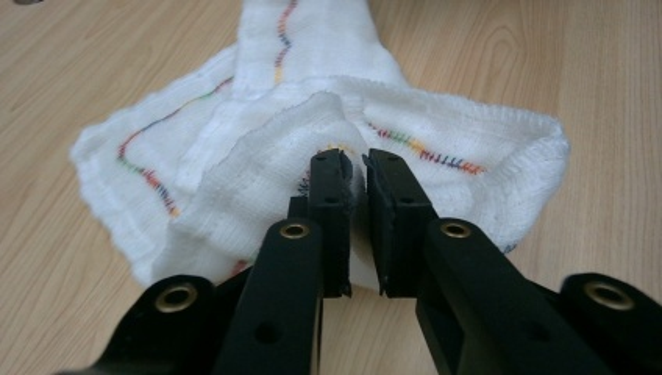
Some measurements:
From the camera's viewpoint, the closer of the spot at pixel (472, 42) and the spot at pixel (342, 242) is the spot at pixel (342, 242).
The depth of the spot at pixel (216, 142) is 17.0 centimetres.
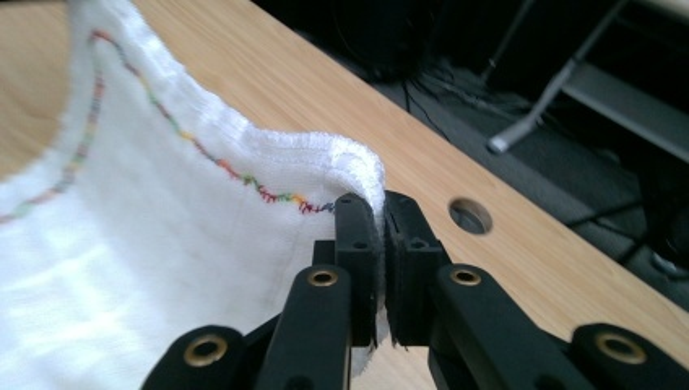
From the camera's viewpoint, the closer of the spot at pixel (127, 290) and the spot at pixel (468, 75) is the spot at pixel (127, 290).
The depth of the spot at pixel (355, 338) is 7.8 centimetres.
